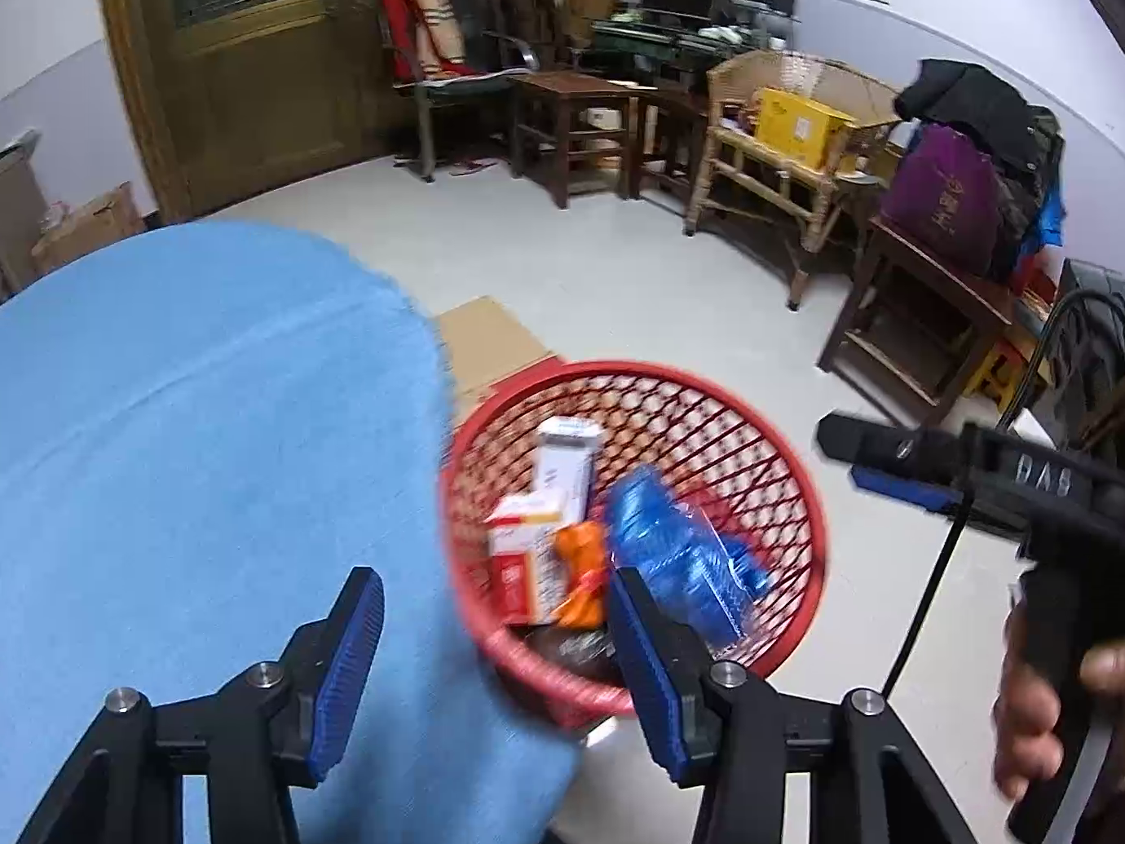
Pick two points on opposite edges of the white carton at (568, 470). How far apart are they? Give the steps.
Real size ~ 4.1 cm
Edges: (534, 462), (593, 476)
Size in the image = sqrt((593 - 534)**2 + (476 - 462)**2) = 61 px
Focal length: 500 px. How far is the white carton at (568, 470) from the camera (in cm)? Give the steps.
Depth = focal length * real size / size in the image = 500 * 4.1 / 61 = 33.6 cm
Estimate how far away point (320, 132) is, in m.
2.069
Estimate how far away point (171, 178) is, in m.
1.789
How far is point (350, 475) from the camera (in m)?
0.232
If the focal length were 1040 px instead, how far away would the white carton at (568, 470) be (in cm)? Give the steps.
Depth = focal length * real size / size in the image = 1040 * 4.1 / 61 = 69.9 cm
